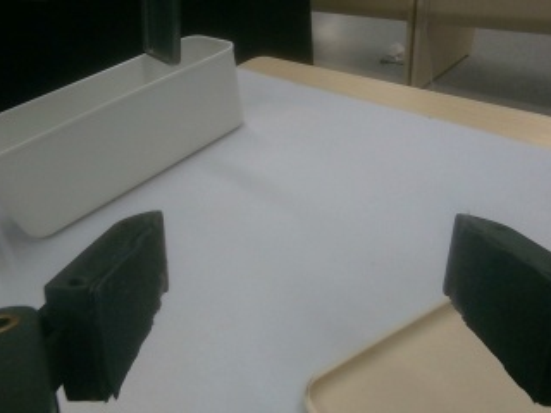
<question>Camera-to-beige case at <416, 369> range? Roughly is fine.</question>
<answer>212 mm</answer>
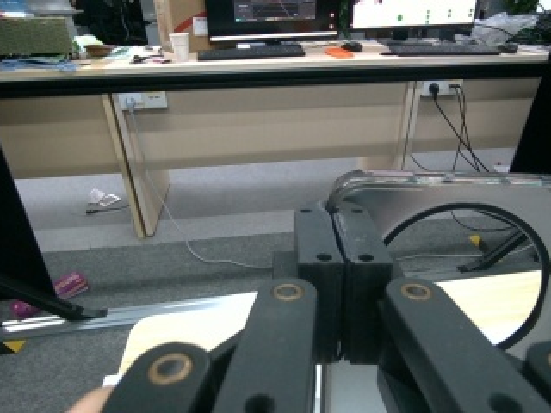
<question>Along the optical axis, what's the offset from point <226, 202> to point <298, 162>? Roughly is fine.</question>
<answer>410 mm</answer>
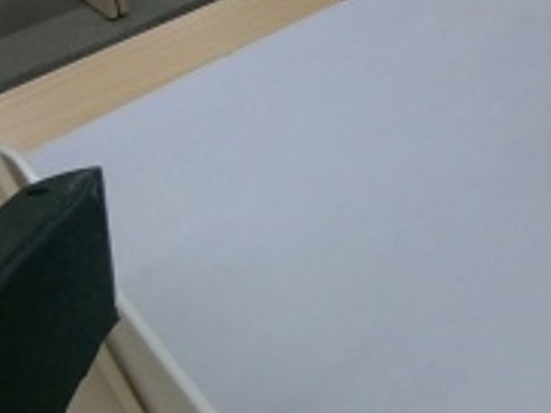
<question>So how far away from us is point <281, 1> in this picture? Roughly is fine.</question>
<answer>514 mm</answer>
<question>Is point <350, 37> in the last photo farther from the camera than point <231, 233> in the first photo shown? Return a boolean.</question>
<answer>true</answer>
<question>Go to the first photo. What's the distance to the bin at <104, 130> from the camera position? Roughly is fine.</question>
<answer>339 mm</answer>
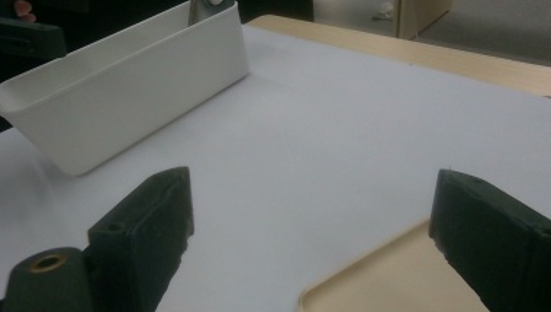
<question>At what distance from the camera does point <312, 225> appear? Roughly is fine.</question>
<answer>248 mm</answer>
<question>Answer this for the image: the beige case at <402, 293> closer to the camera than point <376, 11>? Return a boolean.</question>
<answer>true</answer>
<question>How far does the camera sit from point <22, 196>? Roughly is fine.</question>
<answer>347 mm</answer>
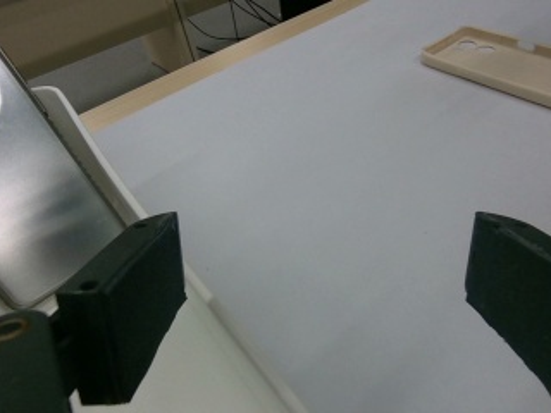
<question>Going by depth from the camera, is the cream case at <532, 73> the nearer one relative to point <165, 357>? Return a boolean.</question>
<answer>false</answer>
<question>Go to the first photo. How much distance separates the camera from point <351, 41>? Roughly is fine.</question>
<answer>2529 mm</answer>
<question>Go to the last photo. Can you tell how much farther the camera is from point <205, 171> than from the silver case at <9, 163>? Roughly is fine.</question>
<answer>81 mm</answer>
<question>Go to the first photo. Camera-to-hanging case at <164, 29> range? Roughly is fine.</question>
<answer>378 mm</answer>
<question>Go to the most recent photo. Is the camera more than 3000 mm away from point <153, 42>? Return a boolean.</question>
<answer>false</answer>
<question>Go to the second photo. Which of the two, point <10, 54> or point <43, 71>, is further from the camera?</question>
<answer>point <10, 54></answer>
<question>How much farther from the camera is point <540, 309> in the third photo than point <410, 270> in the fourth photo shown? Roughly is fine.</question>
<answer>67 mm</answer>
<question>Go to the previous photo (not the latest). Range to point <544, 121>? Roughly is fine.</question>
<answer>280 mm</answer>
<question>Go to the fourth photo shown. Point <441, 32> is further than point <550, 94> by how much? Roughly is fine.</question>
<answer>1502 mm</answer>
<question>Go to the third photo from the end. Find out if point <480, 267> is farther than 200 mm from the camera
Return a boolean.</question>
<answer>true</answer>
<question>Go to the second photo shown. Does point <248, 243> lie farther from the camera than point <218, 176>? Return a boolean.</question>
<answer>false</answer>
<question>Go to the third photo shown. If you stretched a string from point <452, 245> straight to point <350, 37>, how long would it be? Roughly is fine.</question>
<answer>189 mm</answer>
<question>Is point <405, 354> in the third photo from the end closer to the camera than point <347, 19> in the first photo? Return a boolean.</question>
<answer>true</answer>
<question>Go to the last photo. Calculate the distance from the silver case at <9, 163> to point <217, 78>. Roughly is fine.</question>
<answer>245 mm</answer>
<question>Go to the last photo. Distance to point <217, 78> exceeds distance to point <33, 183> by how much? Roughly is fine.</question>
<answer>190 mm</answer>
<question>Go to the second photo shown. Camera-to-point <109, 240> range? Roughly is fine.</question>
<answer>1774 mm</answer>
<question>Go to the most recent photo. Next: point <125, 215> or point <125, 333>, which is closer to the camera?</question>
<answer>point <125, 333></answer>
